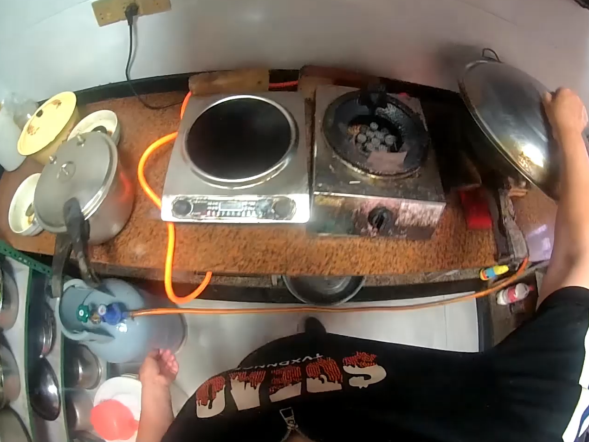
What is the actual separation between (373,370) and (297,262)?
38.9 cm

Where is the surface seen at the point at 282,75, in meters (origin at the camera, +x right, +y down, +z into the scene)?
(-0.079, -0.873, 1.568)

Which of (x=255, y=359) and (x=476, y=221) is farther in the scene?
(x=476, y=221)

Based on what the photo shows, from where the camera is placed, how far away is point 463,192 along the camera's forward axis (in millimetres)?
739

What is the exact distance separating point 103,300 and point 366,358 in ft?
2.916

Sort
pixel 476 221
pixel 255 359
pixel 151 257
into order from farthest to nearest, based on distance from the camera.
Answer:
pixel 476 221 > pixel 151 257 > pixel 255 359

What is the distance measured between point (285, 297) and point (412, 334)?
2.248ft

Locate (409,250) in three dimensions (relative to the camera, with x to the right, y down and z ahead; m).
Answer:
(0.281, 0.073, 0.660)

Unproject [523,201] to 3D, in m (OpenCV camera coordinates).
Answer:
(0.769, -0.057, 0.736)

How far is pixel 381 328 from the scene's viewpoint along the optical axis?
1.318 m

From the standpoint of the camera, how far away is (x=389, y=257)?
652mm

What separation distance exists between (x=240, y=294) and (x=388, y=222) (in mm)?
896

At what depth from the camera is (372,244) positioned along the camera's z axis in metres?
0.662

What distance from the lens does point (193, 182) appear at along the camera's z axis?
0.609 meters

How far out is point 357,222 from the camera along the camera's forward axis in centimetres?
61.2

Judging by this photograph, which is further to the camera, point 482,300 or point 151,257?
point 482,300

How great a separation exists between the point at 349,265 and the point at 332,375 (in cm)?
37.9

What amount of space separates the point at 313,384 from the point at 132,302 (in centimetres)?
78.7

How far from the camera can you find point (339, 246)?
658 millimetres

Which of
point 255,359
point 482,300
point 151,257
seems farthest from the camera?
point 482,300

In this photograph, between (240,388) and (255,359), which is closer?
(240,388)

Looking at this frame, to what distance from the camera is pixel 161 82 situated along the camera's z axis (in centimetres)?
79.6

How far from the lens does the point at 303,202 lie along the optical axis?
612 millimetres
